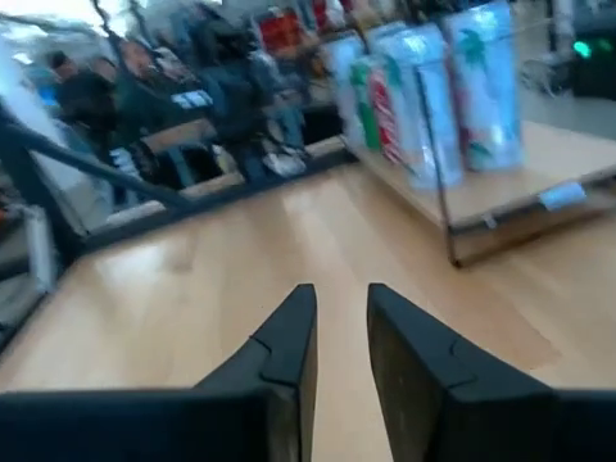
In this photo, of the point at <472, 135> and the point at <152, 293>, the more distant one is the point at <152, 293>.
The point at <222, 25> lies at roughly 0.583 m from the camera.
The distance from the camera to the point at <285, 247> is 0.520 m.
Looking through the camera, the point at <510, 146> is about 0.416 m away.
